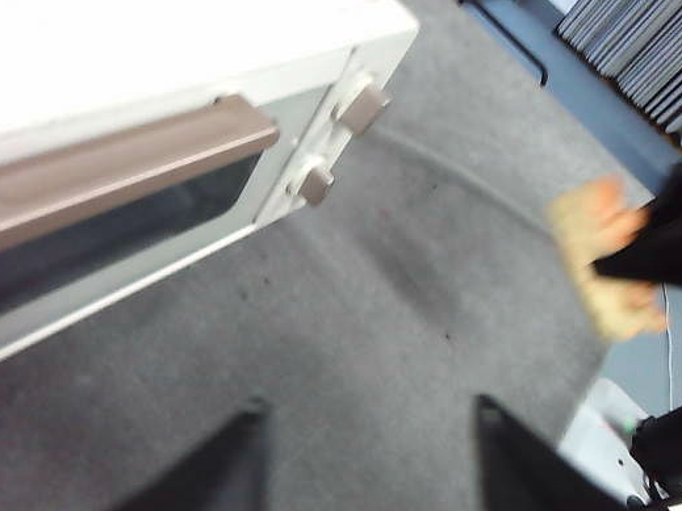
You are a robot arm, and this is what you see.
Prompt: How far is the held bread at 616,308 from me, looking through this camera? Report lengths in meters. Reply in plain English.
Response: The held bread at 616,308 lies at roughly 0.338 meters from the camera.

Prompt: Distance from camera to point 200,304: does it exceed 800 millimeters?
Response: no

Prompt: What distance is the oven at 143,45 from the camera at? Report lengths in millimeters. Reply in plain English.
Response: The oven at 143,45 has a depth from the camera of 235 millimeters.

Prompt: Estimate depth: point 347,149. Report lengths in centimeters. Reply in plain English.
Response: The camera sees point 347,149 at a depth of 59.9 centimeters.

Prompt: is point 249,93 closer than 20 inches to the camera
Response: yes

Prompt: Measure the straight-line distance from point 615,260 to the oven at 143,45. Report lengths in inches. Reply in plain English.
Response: The direct distance between point 615,260 and the oven at 143,45 works out to 10.2 inches.

